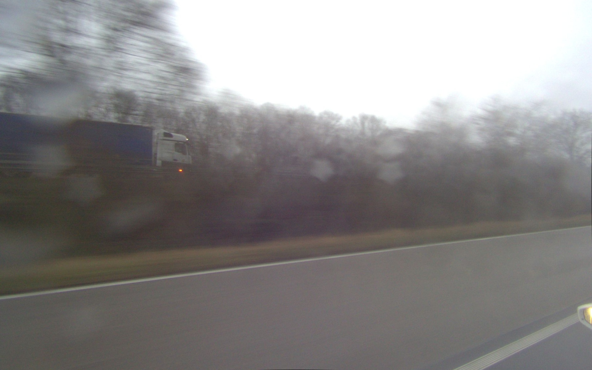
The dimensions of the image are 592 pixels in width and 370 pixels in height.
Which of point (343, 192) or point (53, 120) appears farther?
point (343, 192)

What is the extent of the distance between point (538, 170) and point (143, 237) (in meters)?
25.7

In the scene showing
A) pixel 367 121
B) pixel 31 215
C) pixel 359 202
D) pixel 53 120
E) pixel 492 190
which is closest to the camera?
pixel 53 120

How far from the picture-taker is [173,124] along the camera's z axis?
9935 mm

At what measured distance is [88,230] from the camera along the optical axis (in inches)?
373

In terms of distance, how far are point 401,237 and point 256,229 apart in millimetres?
5131

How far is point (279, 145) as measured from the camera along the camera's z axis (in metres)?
11.5

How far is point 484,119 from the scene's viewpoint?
19000mm

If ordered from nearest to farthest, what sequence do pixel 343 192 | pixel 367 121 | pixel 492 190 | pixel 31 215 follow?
pixel 31 215
pixel 343 192
pixel 367 121
pixel 492 190

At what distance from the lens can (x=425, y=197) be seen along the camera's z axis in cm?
1511

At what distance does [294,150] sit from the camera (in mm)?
12118

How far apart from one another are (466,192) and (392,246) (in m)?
10.7

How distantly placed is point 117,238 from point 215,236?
3.06 metres

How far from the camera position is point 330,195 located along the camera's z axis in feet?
40.3

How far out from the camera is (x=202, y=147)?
33.7 feet

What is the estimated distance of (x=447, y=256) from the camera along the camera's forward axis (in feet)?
21.8

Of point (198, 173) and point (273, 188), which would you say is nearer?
point (198, 173)

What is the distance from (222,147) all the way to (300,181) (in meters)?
3.34

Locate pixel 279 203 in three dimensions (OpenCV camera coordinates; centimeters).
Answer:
(-69, 56, 1120)

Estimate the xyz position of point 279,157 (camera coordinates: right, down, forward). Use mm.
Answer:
(-715, -1082, 11341)

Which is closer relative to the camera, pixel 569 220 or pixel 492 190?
pixel 569 220

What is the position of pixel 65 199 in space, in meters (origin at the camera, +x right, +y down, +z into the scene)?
(-6.99, 0.37, 9.13)

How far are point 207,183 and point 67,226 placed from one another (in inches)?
154
